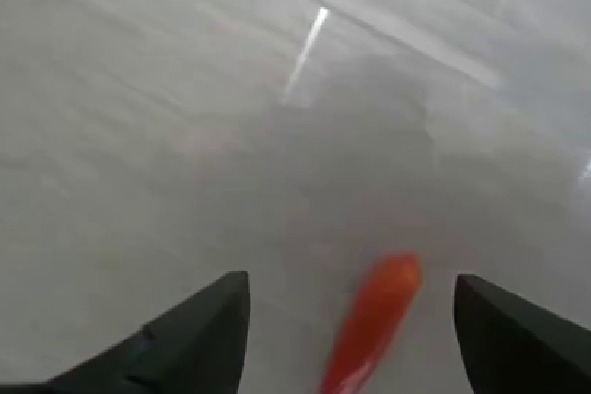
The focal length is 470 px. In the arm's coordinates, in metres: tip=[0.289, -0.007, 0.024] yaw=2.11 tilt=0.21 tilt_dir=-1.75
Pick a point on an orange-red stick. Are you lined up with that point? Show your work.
Orange-red stick: at (367, 330)
Where the gripper would land: (362, 251)
Error right in the image ≈ 0.003 m
Error up in the image ≈ -0.020 m
Image right, in the arm's axes = (cos(yaw), sin(yaw)) = (cos(2.11), sin(2.11)) = (-0.513, 0.858)
Image up, in the arm's axes = (-sin(yaw), cos(yaw)) = (-0.858, -0.513)
Move = error right * image right + error up * image up = 0.003 * (-0.513, 0.858) + (-0.020) * (-0.858, -0.513) = (0.016, 0.013) m
Goal = tip + move = (0.289, -0.007) + (0.016, 0.013) = (0.305, 0.006) m
Distance to move = sqrt(0.016^2 + 0.013^2) = 0.021 m
Lined up (within 0.02 m)? 0.021 >= 0.02, so no
